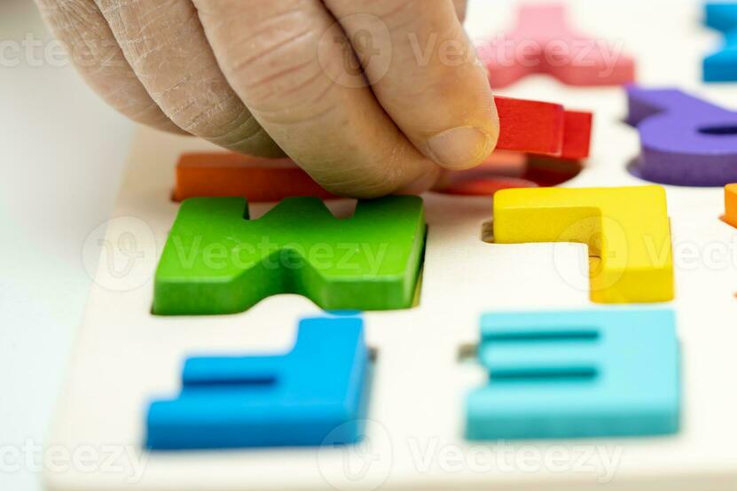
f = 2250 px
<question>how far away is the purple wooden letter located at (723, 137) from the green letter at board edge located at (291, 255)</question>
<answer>That's roughly 8.2 cm.</answer>
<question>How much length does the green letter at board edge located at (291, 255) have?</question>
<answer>Somewhere around 4.3 cm.</answer>
